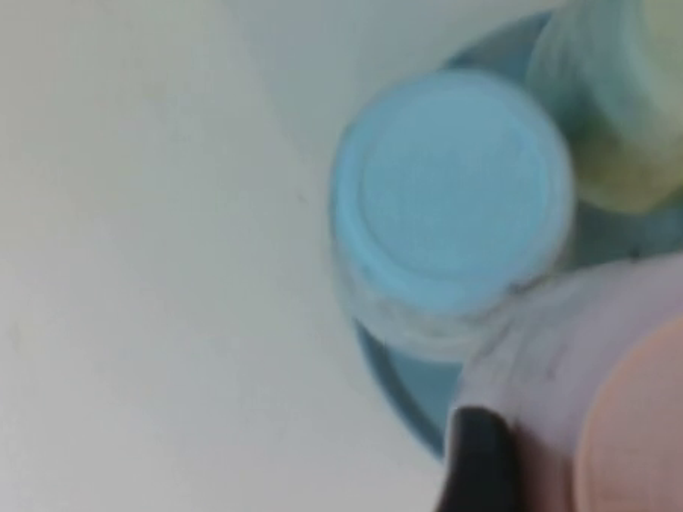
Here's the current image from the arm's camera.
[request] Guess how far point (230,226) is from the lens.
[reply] It's roughly 37.6 cm from the lens.
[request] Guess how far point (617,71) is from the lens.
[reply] It's roughly 22.0 cm from the lens.
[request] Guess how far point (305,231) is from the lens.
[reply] It's roughly 37.2 cm from the lens.
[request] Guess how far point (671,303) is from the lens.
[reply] It's roughly 10.4 cm from the lens.
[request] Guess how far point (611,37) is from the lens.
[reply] It's roughly 21.8 cm from the lens.
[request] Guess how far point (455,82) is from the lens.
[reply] It's roughly 22.1 cm from the lens.
